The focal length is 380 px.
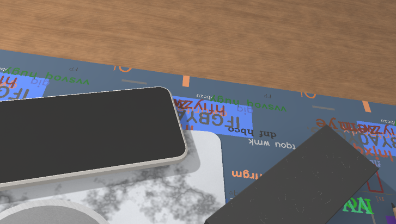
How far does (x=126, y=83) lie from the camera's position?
13.27 inches

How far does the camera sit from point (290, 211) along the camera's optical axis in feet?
0.822

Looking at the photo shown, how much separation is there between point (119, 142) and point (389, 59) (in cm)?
178.3

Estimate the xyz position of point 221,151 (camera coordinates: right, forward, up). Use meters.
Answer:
(0.018, 0.307, -0.031)

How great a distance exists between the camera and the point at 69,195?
0.864 feet

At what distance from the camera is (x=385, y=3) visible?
208.4 centimetres

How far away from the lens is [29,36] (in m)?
1.489

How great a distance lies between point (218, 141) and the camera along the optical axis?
1.024ft

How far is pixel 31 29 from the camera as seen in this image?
1.518m

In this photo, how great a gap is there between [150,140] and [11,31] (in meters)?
1.421

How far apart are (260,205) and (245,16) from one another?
1.642m

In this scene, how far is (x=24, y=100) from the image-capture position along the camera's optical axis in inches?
11.71

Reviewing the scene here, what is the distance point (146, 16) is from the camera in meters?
1.681

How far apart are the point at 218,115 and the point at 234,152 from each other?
0.039 meters

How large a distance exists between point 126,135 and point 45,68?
4.12 inches

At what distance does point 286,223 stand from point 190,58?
4.415 feet

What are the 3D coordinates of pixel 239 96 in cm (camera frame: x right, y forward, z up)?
(3.8, 34.8, 1.4)

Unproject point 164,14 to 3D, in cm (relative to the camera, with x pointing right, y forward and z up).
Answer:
(-14.8, 171.1, 43.7)
